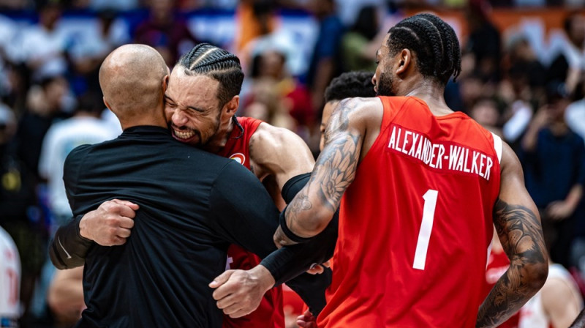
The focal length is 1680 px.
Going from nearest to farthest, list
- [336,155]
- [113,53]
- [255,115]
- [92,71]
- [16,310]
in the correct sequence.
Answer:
[336,155] → [113,53] → [16,310] → [255,115] → [92,71]

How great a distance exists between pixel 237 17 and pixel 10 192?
20.3 feet

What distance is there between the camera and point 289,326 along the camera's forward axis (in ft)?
39.6

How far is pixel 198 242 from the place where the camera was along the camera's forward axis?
7496 millimetres

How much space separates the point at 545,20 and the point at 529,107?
3720 millimetres

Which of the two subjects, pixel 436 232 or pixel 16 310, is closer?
pixel 436 232

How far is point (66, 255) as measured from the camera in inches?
323

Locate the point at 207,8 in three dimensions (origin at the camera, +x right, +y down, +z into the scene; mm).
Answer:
(-1251, -2282, 24656)

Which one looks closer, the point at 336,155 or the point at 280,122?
the point at 336,155

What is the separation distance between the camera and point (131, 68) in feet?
25.8

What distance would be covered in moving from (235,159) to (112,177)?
0.72 meters

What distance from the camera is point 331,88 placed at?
9.94m

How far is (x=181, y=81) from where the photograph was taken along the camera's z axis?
7.76m

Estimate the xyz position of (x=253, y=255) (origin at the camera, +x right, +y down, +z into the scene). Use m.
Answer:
(-0.20, 0.45, 8.37)

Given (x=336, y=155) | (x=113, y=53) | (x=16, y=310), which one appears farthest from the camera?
(x=16, y=310)

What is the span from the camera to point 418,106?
6977 millimetres

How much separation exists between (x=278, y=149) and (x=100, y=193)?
93cm

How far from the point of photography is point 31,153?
2089 centimetres

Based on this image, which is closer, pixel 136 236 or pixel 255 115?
pixel 136 236

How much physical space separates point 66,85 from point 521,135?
6737mm

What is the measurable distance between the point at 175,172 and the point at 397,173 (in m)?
1.21

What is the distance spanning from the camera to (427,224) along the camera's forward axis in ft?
22.4

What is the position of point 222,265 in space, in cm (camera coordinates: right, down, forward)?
(-32, 46, 769)
